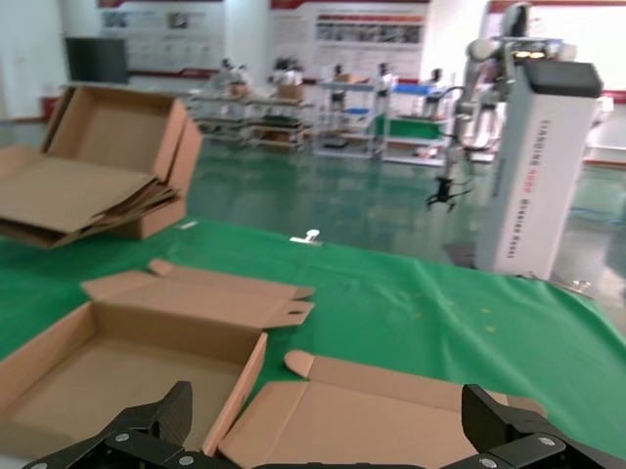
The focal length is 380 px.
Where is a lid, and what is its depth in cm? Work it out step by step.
Location: (218, 297)
Edge pixels: (105, 278), (310, 310)
Apparent size = √((310 - 105)² + (310 - 278)²) = 207 px
Physical size ≈ 32.2 cm
Distance from the camera = focal length · physical size / apparent size = 380 · 32.2 / 207 = 59.1 cm
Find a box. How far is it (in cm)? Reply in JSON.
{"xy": [170, 324], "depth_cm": 49.4}
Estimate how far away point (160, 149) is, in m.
0.782
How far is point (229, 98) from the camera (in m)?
5.887
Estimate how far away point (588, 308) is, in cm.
67.8
